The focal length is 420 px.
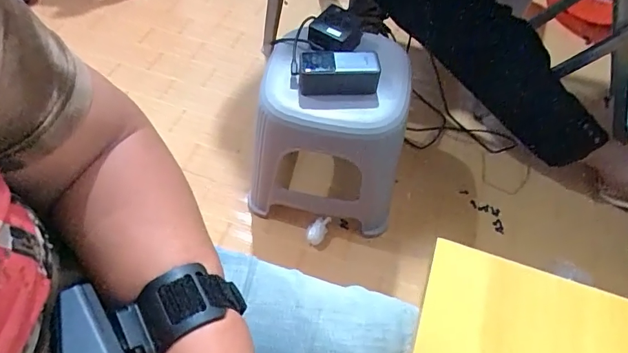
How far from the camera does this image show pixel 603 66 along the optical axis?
1.006m

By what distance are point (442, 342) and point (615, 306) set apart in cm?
13.6

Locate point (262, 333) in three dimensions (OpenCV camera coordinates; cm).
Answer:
(-4.2, 12.9, 34.7)

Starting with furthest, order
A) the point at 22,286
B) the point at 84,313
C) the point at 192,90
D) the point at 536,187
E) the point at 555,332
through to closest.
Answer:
the point at 192,90
the point at 536,187
the point at 555,332
the point at 84,313
the point at 22,286

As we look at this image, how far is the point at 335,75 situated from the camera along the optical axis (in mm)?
731

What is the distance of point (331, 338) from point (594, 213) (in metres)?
0.772

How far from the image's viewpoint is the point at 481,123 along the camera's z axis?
104.9 centimetres

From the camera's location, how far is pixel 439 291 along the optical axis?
1.063ft

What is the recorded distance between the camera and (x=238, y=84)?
1.268 m

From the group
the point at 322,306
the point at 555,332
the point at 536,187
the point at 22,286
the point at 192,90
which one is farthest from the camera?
the point at 192,90

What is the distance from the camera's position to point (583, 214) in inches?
34.88

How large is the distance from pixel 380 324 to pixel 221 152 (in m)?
0.782

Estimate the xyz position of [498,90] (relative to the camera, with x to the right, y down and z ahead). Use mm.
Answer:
(431, -200, 990)

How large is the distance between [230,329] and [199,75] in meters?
1.160

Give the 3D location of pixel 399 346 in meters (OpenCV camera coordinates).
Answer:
(0.073, 0.144, 0.359)

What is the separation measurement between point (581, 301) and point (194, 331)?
28.3 cm

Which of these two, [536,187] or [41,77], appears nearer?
[41,77]

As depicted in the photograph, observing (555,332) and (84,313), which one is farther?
(555,332)

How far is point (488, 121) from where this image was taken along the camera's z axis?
1.038 metres

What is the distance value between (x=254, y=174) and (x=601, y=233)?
0.736 metres

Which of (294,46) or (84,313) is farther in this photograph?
(294,46)

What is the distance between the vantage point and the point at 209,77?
128.9 cm

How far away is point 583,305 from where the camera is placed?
319 millimetres
